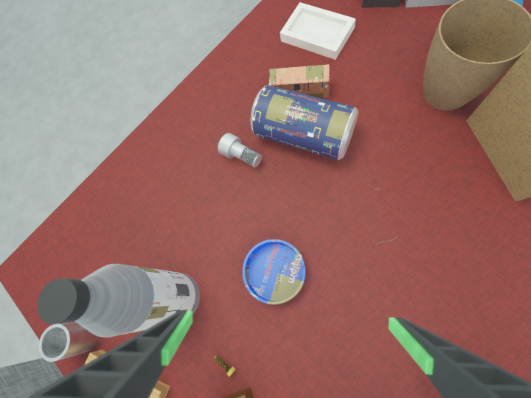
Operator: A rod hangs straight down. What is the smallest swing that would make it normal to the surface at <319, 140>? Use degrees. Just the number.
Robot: 56
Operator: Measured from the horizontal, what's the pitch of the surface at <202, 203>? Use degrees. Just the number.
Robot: 0
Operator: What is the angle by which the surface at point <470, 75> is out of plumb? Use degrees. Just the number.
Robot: 3
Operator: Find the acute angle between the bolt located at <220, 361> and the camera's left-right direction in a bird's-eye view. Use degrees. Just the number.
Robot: 39
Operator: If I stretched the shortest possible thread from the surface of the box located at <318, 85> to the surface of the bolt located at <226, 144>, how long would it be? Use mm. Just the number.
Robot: 78
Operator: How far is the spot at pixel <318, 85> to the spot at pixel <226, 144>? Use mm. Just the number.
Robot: 146
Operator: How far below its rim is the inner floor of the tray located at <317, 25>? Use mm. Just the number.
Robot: 8
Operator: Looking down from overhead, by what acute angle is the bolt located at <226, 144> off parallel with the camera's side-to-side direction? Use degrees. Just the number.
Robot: 33
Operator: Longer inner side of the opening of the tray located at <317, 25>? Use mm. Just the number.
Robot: 76
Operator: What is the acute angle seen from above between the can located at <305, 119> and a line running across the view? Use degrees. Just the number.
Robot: 23
